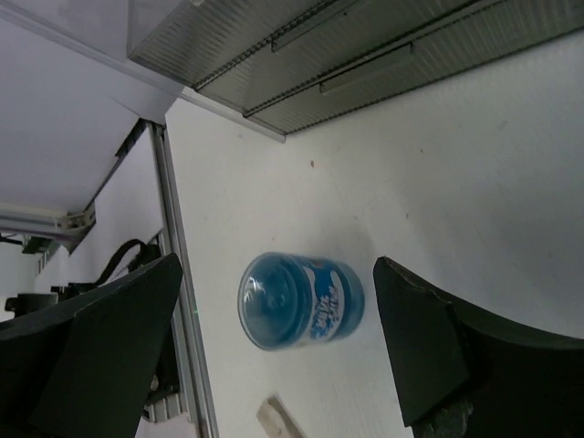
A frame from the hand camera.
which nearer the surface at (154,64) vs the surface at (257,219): surface at (154,64)
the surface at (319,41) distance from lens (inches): 8.5
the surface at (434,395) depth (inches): 3.5
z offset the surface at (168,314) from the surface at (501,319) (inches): 2.0
